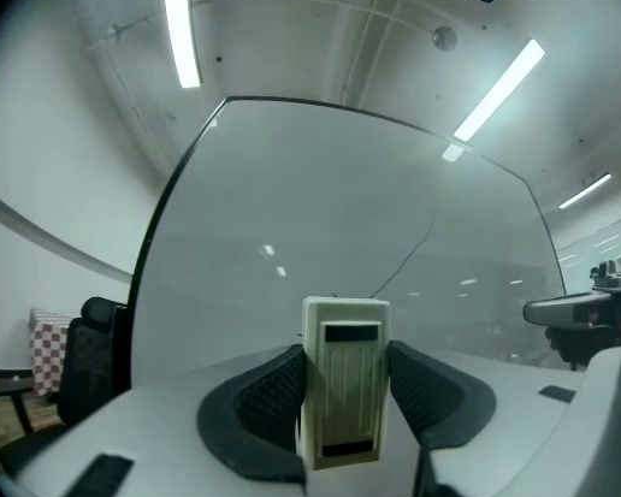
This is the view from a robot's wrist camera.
Prompt: The eraser seen at 344,380: less than 0.06 m from camera? Write 1 for yes and 0 for no.
Response: 0

Prompt: The surface at 256,348: less than 0.16 m from camera? Write 1 for yes and 0 for no.
Response: 0

Prompt: The surface at 178,268: less than 0.4 m from camera? Write 1 for yes and 0 for no.
Response: 1

Prompt: The surface at 462,196: less than 0.8 m from camera? Write 1 for yes and 0 for no.
Response: 1

Prompt: The surface at 205,295: less than 0.5 m from camera? Write 1 for yes and 0 for no.
Response: 1

Prompt: The surface at 417,379: less than 0.03 m from camera? Write 1 for yes and 0 for no.
Response: 0

Prompt: If you measured straight from the surface at 417,379 to the eraser seen at 344,380 with a ruler, what would you get? No need to be exact.
Response: about 0.05 m

